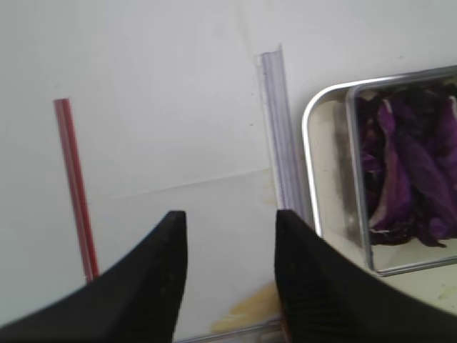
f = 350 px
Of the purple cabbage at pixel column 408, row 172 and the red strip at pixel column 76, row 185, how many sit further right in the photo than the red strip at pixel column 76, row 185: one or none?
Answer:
One.
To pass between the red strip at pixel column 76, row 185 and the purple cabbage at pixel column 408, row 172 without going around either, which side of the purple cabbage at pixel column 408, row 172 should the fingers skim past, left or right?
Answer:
Left.
